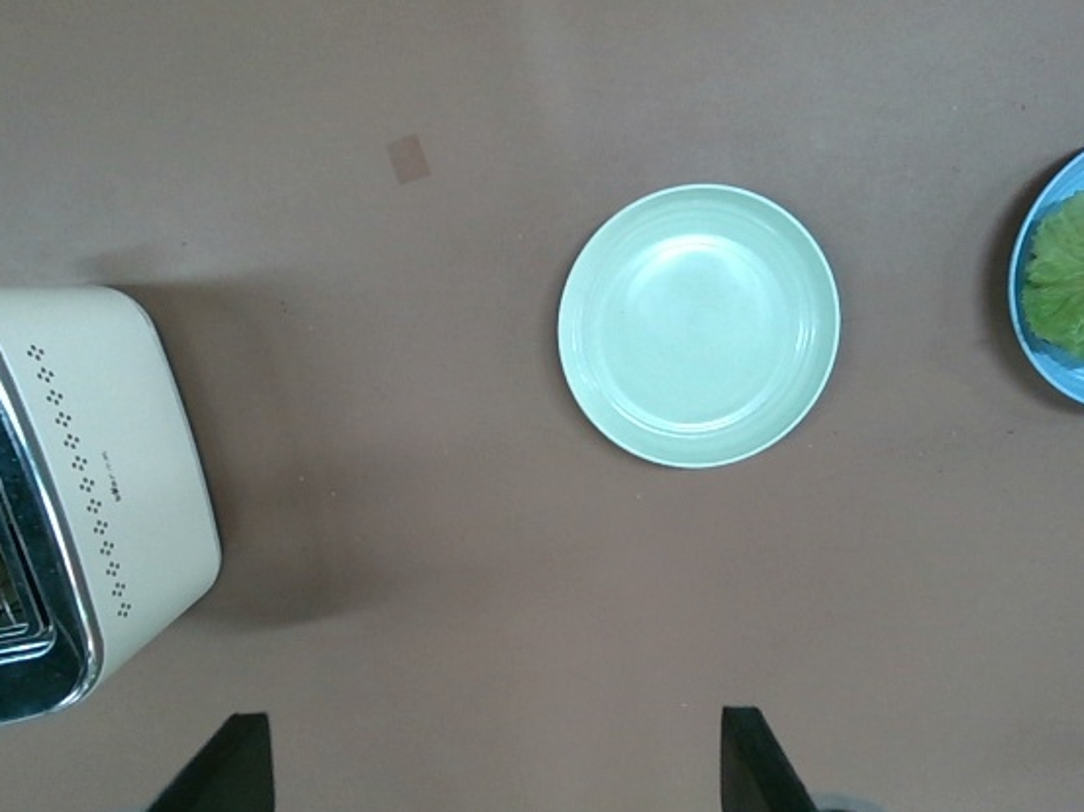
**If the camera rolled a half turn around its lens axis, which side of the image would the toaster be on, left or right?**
right

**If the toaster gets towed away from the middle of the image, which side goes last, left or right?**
right

